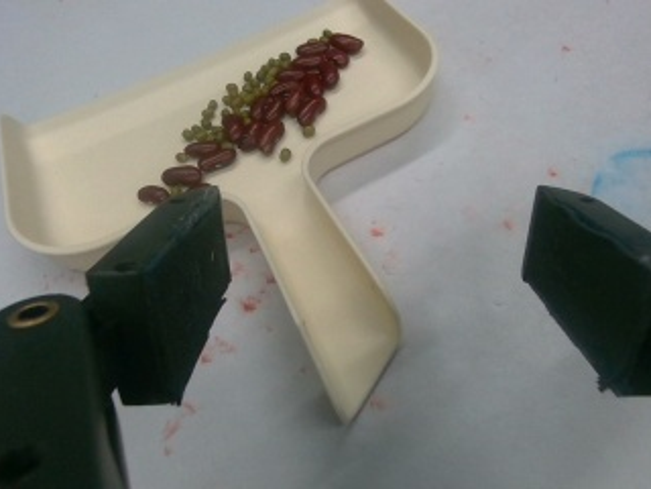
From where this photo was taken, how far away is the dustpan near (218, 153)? About 18.3cm
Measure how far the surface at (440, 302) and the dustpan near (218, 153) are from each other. About 10.7cm
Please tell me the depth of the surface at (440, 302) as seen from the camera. About 14.1cm
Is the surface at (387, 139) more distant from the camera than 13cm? Yep
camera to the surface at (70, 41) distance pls About 25.3cm
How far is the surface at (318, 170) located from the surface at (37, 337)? About 11.6cm
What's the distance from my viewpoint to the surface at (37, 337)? About 6.8cm
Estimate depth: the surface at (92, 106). About 21.5cm
